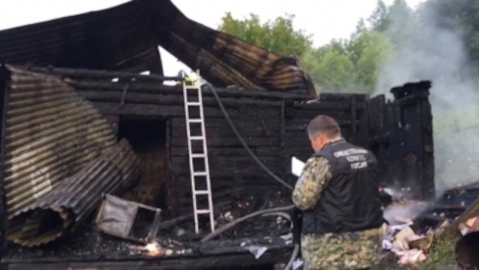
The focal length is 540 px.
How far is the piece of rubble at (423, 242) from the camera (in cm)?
775.0
